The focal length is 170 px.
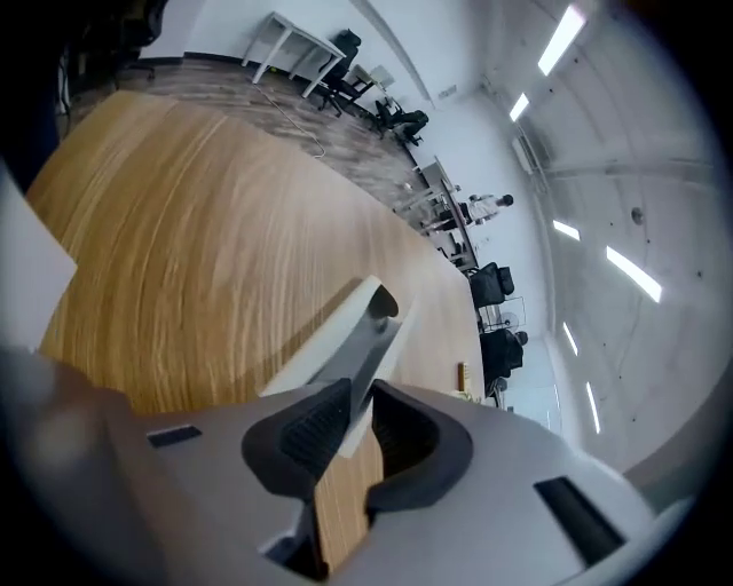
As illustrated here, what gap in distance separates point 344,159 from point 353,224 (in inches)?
82.08

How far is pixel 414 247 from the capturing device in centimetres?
37.3

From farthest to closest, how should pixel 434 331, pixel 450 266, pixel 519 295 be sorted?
pixel 519 295 → pixel 450 266 → pixel 434 331

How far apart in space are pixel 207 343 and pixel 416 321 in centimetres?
28.5

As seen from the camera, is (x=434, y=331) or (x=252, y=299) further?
(x=434, y=331)

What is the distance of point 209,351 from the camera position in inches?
3.43

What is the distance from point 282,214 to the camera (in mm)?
151

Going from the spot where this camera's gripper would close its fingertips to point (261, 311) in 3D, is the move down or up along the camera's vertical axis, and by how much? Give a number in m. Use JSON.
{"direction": "up", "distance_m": 0.040}

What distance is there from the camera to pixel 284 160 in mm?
164

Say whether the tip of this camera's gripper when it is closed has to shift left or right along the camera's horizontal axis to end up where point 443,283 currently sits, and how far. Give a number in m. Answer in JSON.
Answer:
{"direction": "right", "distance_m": 0.246}

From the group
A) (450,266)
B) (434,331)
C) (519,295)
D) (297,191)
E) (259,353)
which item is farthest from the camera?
(519,295)

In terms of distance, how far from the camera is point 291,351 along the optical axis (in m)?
0.130

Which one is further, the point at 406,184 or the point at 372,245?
the point at 406,184

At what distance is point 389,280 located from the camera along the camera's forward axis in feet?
0.861

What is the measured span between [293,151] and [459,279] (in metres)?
0.732

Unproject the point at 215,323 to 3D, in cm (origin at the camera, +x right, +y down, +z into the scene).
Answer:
(-9.9, 1.9, 9.5)

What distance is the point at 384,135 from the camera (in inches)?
122.29

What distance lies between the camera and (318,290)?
0.164 metres

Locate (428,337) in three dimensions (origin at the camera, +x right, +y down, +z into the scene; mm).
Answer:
(129, 83, 323)

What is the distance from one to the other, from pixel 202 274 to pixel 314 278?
95 mm

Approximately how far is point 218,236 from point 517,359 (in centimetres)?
203.2

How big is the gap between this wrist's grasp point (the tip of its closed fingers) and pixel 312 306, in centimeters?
7.6

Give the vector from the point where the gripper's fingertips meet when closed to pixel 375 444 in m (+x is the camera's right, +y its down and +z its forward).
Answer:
(0.021, 0.121, 0.057)

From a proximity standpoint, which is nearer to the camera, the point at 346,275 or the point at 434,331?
the point at 346,275

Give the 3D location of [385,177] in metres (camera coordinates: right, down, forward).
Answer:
(0.351, -1.851, 2.411)

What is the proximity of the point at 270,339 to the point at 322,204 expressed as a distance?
164 millimetres

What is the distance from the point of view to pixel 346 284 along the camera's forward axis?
19.4cm
